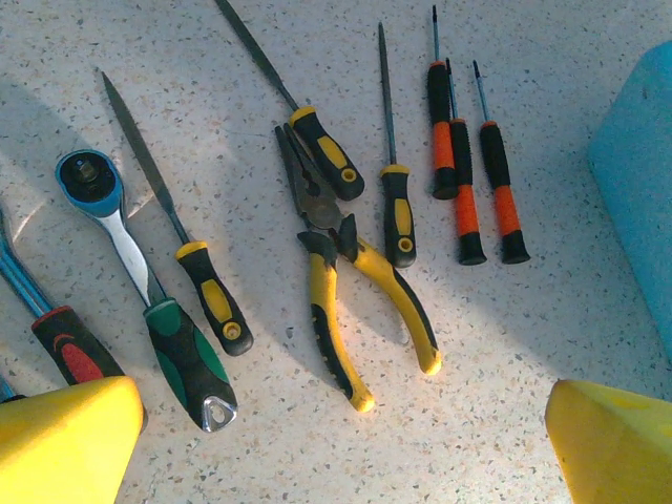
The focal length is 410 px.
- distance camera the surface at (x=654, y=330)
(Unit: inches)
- 10.4 inches
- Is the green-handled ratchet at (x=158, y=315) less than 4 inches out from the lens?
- no
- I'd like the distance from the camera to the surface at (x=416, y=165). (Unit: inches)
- 10.2 inches
